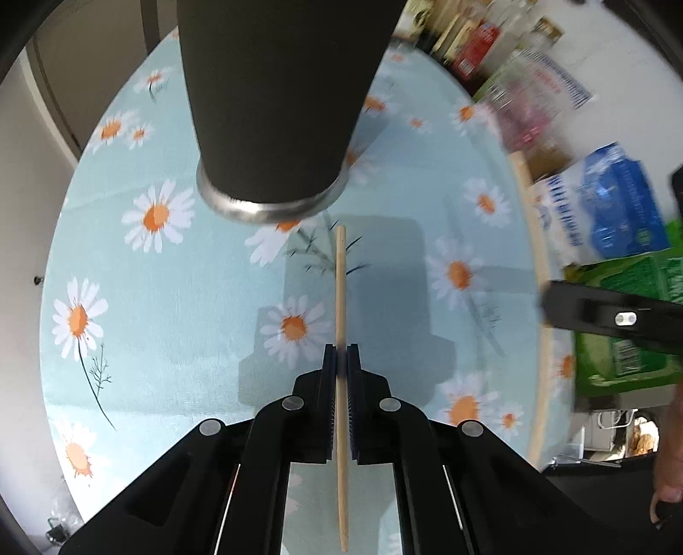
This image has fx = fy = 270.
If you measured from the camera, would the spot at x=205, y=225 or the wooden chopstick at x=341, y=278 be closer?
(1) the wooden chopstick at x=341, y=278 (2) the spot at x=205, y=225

(1)

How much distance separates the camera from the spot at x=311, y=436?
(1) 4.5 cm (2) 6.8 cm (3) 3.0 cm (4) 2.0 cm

(2)

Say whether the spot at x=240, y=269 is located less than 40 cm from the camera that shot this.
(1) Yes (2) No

(1)

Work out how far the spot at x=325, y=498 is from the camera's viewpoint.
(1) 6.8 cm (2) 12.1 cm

(2)

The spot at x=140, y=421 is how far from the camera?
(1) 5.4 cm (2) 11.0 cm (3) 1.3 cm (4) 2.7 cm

(2)

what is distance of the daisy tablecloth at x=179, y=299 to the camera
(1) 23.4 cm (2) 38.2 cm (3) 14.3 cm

(3)

